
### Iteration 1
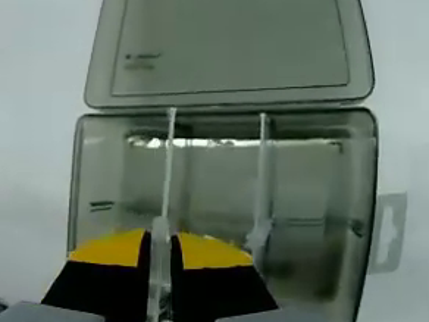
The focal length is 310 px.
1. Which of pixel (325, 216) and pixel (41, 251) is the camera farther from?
pixel (41, 251)
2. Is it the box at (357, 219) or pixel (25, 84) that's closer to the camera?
the box at (357, 219)
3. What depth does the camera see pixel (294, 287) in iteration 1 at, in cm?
17.4 centimetres
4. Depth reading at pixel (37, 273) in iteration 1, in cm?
23.2 centimetres

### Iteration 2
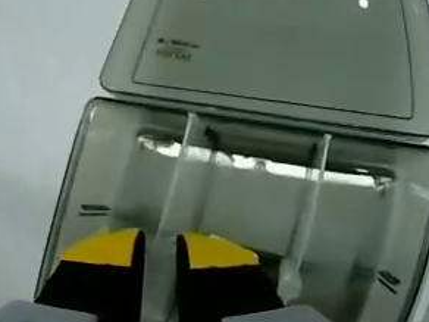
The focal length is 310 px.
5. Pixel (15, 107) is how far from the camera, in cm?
20.6 centimetres
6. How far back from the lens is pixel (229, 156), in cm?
16.3 centimetres

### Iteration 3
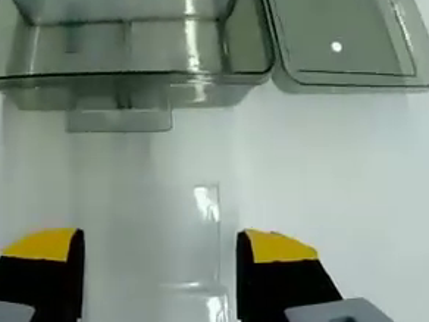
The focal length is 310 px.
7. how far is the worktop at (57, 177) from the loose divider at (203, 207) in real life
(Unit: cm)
6.9 centimetres
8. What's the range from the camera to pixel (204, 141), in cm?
14.6 centimetres

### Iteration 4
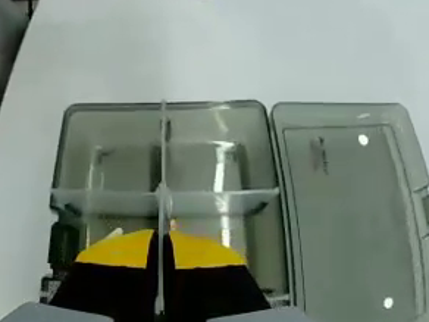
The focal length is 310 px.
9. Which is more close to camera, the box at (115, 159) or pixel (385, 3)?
the box at (115, 159)
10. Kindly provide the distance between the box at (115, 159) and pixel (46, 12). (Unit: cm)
18.4 centimetres
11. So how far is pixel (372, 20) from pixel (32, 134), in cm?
34.7 centimetres
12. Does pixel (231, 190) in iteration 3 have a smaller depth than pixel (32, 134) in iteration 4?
yep

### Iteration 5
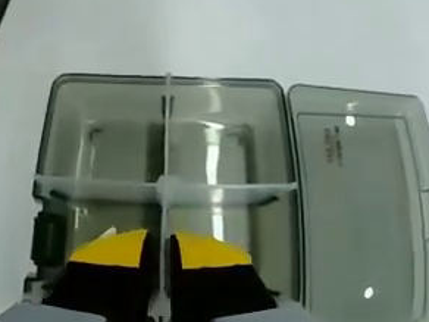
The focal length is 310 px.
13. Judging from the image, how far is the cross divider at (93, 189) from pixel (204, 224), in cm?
6.7 centimetres
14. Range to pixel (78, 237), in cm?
15.6 centimetres
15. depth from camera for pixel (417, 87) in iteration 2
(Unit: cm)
11.7 centimetres

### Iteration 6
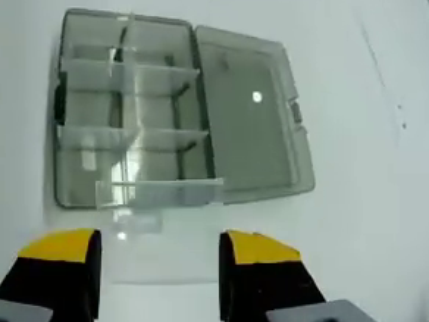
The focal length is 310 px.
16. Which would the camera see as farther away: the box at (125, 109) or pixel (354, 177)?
pixel (354, 177)
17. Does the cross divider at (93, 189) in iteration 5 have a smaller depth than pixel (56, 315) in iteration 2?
nope
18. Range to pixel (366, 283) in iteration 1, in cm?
16.4 centimetres
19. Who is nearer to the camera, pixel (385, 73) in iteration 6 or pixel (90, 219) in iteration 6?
pixel (90, 219) in iteration 6
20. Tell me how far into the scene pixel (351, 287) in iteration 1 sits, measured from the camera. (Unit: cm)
16.5 centimetres
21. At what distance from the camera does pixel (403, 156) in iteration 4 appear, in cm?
19.2 centimetres
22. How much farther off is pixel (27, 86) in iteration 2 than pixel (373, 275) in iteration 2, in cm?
6.9 centimetres
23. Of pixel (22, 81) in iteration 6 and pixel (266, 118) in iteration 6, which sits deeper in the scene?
pixel (266, 118) in iteration 6
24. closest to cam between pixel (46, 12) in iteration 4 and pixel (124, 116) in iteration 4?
pixel (124, 116) in iteration 4
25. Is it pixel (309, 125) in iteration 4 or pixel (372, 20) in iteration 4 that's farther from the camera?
pixel (372, 20) in iteration 4
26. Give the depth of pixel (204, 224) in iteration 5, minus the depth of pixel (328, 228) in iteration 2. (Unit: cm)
2.5 centimetres
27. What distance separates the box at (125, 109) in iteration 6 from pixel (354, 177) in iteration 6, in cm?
29.4 centimetres
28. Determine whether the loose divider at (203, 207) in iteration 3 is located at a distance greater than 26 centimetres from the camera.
nope
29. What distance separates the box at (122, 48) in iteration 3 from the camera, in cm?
14.3 centimetres
